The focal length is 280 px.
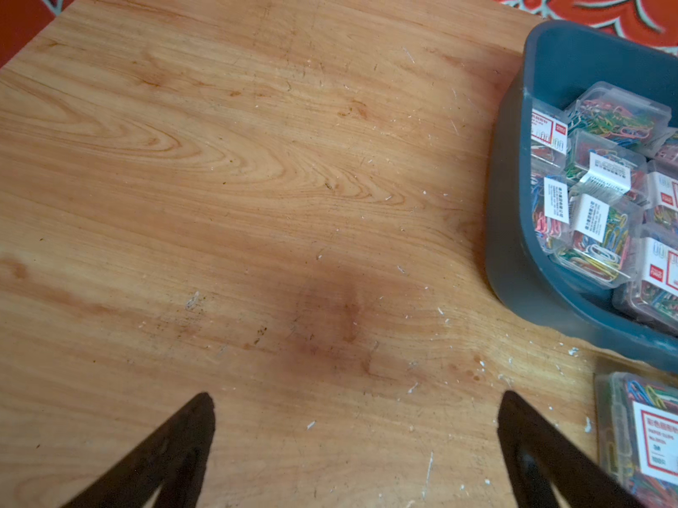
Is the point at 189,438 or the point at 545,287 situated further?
the point at 545,287

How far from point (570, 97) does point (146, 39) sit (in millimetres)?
400

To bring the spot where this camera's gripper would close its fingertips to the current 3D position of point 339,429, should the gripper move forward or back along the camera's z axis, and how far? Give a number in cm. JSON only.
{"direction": "forward", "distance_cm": 7.5}

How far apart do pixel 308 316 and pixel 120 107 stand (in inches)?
8.73

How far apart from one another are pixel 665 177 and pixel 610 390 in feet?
0.586

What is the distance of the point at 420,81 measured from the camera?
0.282m

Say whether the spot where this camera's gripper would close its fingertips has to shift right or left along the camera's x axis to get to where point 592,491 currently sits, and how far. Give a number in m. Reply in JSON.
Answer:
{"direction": "right", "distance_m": 0.047}

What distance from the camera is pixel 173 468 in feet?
0.271

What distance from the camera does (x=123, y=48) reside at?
0.261 metres

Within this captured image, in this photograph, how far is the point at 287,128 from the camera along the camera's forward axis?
9.67 inches

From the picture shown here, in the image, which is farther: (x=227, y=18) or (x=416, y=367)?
(x=227, y=18)

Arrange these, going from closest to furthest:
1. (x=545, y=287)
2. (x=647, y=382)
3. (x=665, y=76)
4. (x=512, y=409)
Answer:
1. (x=512, y=409)
2. (x=545, y=287)
3. (x=647, y=382)
4. (x=665, y=76)

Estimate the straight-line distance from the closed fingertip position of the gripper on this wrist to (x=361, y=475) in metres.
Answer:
0.098

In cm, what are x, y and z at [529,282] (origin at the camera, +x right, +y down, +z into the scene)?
(10.7, 1.5, 15.4)

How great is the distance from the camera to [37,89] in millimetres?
238

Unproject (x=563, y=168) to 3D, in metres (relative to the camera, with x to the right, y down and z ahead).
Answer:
(0.188, -0.067, 0.225)

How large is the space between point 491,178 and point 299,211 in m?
0.159

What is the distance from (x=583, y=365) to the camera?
194 mm

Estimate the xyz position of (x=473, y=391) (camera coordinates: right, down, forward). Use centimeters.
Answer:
(8.8, 8.4, 18.3)

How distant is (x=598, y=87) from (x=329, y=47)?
0.249 metres

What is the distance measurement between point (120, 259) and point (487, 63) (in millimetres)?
382

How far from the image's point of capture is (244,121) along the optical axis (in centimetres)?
24.5

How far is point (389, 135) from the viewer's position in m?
0.252

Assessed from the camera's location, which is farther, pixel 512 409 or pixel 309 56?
pixel 309 56

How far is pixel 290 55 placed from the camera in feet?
0.908

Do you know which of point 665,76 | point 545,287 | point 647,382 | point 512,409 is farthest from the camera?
point 665,76

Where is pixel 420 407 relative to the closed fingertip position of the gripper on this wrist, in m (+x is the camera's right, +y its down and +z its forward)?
(0.045, 0.042, 0.082)
